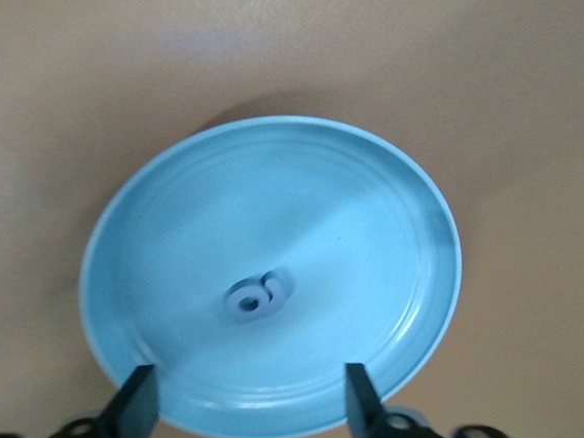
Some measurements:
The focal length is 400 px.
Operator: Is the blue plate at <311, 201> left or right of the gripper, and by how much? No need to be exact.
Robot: 3 centimetres to the right
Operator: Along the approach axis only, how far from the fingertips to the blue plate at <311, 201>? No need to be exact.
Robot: 5 centimetres
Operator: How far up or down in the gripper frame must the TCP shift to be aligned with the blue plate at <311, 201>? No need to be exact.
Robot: 7 centimetres up
